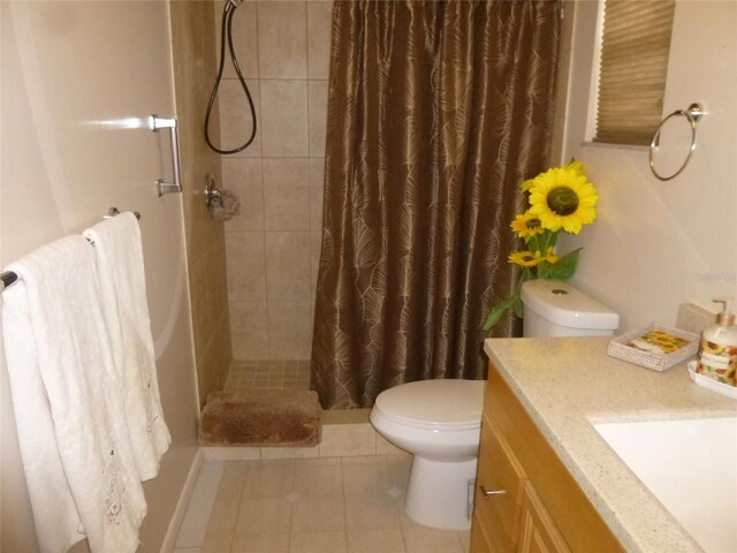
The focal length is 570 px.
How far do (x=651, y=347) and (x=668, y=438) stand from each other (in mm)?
278

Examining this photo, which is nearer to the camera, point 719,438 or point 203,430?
point 719,438

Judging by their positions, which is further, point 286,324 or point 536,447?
point 286,324

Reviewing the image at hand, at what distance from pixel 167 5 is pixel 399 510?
75.9 inches

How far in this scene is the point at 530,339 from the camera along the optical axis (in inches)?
54.8

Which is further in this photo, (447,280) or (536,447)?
(447,280)

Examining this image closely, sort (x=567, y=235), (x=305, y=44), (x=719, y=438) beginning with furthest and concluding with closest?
(x=305, y=44)
(x=567, y=235)
(x=719, y=438)

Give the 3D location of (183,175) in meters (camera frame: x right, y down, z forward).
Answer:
(-0.66, -0.36, 2.04)

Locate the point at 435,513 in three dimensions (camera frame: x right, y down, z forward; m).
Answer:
(0.24, 0.84, 2.02)

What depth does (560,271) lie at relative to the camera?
2029 mm

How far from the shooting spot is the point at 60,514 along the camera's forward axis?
96cm

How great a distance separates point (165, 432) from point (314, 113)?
1833mm

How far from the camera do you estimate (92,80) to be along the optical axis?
127cm

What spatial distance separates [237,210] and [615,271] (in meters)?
1.70

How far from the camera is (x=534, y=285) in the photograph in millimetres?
1961

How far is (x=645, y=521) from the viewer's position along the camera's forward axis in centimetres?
76

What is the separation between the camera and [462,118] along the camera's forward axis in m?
2.20

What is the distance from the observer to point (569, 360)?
127 cm

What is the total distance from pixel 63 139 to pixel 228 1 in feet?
4.15

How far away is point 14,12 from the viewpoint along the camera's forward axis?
3.11 feet

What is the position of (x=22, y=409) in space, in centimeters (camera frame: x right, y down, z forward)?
(-53, 20, 88)

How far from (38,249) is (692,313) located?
1416 mm

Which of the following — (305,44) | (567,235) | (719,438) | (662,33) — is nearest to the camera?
(719,438)
